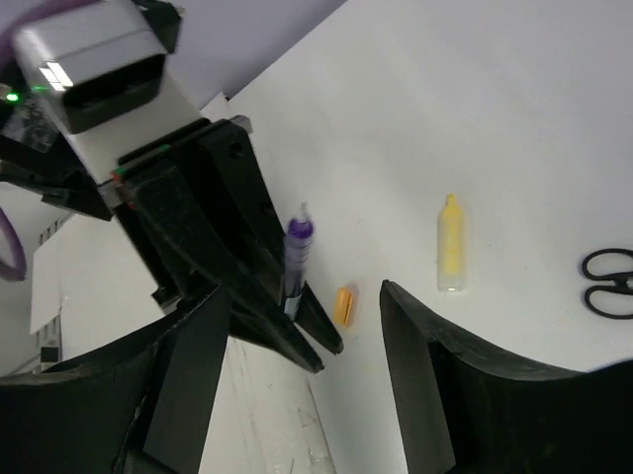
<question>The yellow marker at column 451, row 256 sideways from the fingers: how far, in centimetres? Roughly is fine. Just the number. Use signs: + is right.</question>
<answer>14</answer>
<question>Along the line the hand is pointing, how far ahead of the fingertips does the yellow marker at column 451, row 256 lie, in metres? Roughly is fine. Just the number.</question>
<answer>0.15</answer>
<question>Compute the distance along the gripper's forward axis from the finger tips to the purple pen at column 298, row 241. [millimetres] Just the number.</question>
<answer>6</answer>
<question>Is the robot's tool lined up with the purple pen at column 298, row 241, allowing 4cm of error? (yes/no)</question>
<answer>yes</answer>
